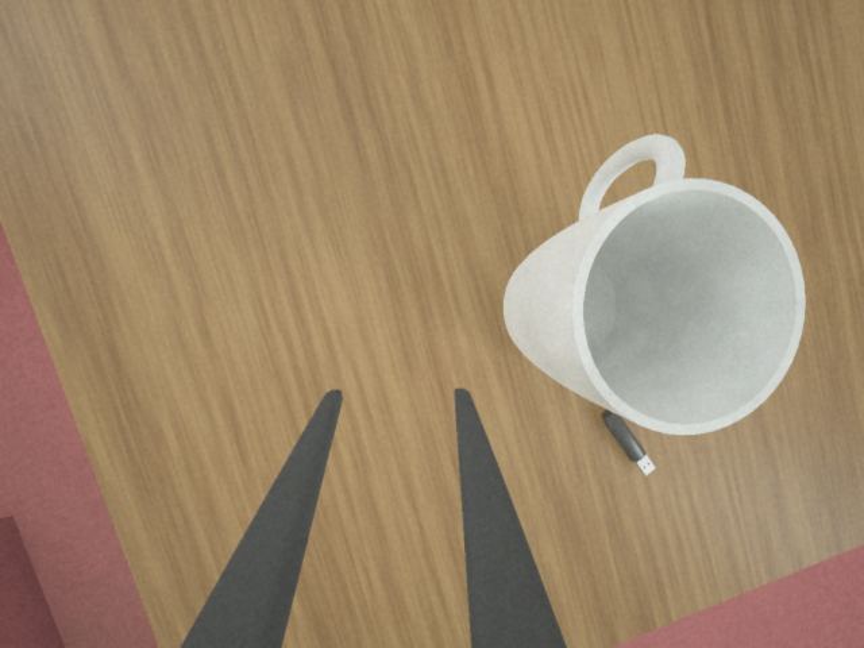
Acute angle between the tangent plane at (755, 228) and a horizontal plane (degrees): 90°
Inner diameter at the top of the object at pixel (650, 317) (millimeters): 87 mm
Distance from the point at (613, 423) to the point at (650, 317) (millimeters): 71 mm
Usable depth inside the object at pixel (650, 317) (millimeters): 103 mm
